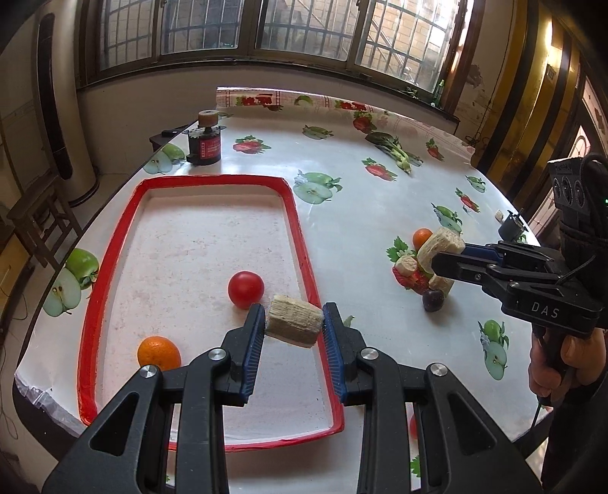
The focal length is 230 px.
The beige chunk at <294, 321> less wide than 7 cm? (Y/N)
Y
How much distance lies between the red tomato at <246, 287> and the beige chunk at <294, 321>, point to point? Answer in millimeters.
94 mm
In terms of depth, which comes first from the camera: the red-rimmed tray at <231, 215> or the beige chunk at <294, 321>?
the beige chunk
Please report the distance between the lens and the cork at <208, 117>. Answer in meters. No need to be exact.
0.31 m
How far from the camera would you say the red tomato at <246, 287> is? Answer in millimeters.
194 mm
